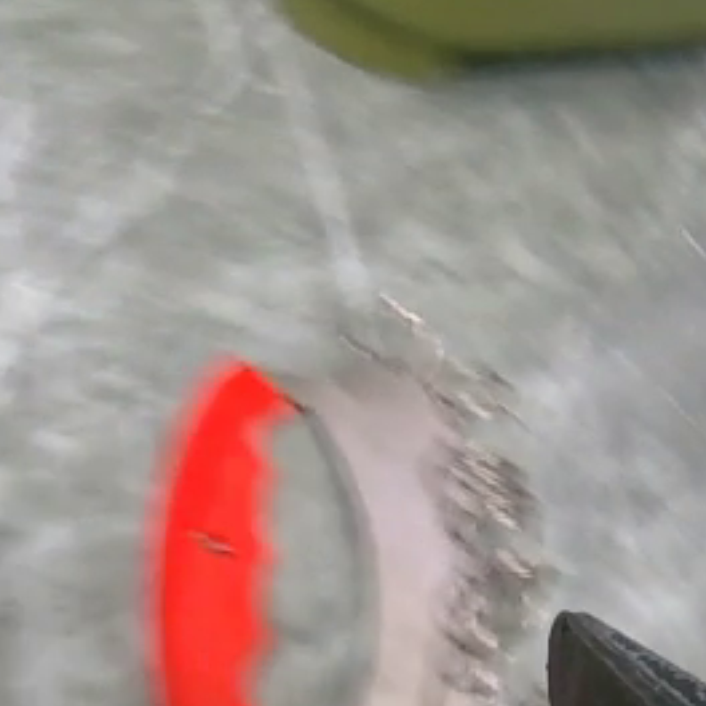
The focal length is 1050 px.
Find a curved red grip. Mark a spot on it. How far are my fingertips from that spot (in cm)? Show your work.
Where the fingertips would meet: at (249, 631), depth ≈ 14.9 cm
Curved red grip: at (207, 546), depth ≈ 25.7 cm
Forward = object depth - fingertip depth = 25.7 - 14.9 = 10.8 cm
Right of the fingertips ≈ -1.5 cm
Down from the fingertips ≈ -0.8 cm
Distance = sqrt(forward^2 + right^2 + down^2) = sqrt(10.8^2 + (-1.5)^2 + (-0.8)^2) = 10.9 cm
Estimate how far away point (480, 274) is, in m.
0.348
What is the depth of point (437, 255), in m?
0.345
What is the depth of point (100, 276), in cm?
29.0
